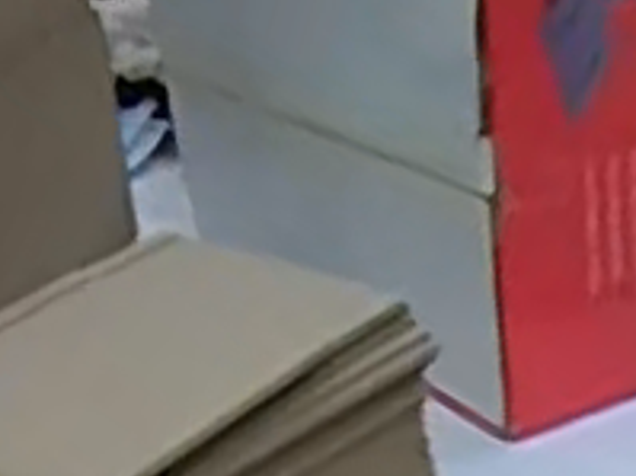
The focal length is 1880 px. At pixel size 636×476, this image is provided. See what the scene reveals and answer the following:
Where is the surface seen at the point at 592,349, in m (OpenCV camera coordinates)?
(0.129, 0.052, 0.890)

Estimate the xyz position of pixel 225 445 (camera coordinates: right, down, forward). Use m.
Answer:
(-0.027, 0.060, 0.546)

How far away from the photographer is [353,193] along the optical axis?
1013 mm

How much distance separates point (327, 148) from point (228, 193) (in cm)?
10.1

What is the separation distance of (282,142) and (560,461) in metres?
0.240

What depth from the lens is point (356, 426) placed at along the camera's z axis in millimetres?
588

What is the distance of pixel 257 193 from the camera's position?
1.068m

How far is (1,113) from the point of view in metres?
0.864

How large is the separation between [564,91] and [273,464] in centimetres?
31.7

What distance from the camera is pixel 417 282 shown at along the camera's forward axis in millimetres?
1027

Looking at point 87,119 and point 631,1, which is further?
point 87,119

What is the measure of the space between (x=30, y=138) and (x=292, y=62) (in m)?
0.149

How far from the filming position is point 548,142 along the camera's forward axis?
2.733 feet

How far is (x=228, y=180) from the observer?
107.8cm

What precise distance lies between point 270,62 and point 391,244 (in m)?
0.122

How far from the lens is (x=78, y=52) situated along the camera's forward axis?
2.981 feet

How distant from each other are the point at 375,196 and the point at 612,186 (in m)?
0.178

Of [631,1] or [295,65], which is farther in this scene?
[295,65]

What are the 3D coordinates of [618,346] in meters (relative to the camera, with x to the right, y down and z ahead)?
(0.142, 0.051, 0.898)

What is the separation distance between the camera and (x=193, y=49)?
1.024 meters
